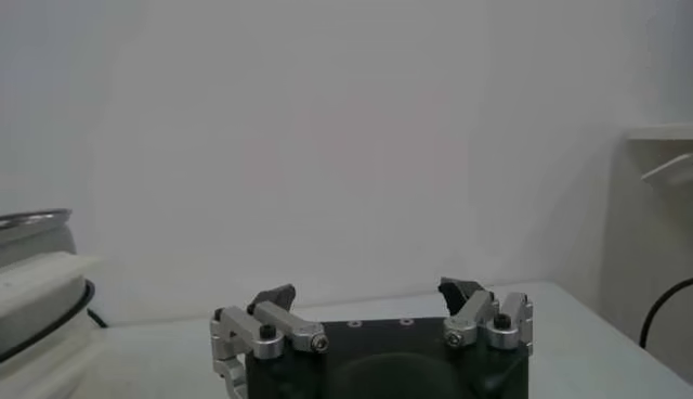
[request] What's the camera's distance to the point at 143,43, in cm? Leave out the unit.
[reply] 48.7
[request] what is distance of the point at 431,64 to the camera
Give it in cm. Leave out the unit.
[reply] 47.4
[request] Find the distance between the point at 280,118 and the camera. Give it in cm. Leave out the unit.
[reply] 50.1
